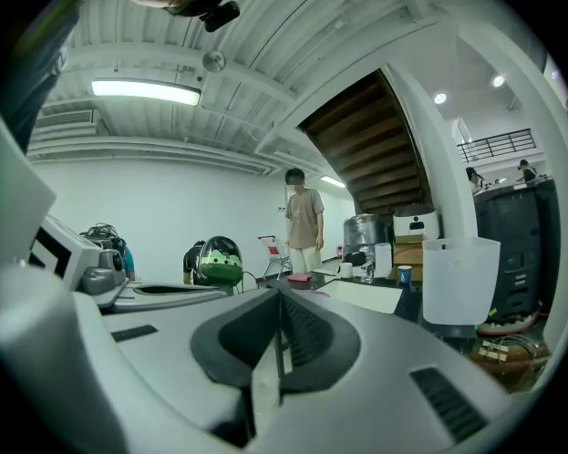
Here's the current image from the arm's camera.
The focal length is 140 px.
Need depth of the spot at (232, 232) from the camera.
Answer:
237 centimetres
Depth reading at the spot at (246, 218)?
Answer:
256 centimetres
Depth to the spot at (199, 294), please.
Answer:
11 centimetres
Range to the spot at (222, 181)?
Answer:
232 centimetres
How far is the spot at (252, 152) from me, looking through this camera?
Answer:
237 centimetres
